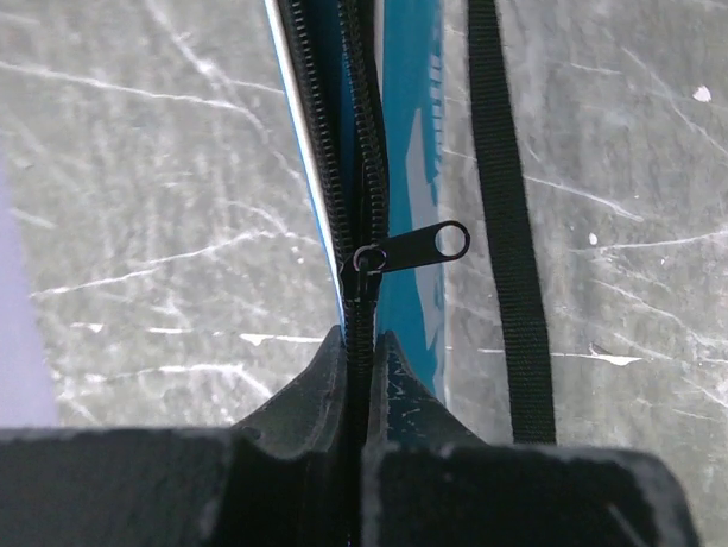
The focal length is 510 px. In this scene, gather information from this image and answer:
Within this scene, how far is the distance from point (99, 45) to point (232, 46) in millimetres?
141

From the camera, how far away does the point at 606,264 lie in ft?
1.115

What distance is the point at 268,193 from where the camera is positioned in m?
0.430

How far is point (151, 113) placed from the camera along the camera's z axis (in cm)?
45.8

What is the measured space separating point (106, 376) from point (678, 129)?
567mm

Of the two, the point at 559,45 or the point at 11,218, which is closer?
the point at 559,45

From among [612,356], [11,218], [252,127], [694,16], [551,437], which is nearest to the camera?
[694,16]

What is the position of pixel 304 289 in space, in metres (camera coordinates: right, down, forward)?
(-0.049, 0.014, 0.437)

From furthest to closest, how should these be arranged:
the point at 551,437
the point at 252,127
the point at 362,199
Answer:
the point at 252,127
the point at 551,437
the point at 362,199

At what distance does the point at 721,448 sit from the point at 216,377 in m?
0.419

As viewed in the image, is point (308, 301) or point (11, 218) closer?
point (308, 301)

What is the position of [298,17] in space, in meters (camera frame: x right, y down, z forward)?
(-0.013, -0.053, 0.107)

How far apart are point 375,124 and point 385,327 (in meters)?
0.055

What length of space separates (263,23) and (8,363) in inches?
17.61

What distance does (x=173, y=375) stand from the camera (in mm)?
518

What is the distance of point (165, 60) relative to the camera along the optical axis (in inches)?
17.34

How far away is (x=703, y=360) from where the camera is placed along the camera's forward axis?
1.078ft

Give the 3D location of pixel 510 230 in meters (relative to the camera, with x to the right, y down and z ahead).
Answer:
(0.104, -0.031, 0.360)

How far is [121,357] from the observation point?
1.774 ft

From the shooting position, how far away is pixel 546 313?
363 mm

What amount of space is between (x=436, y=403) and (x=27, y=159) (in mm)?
579

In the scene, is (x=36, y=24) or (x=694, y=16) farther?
(x=36, y=24)

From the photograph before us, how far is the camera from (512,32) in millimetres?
331
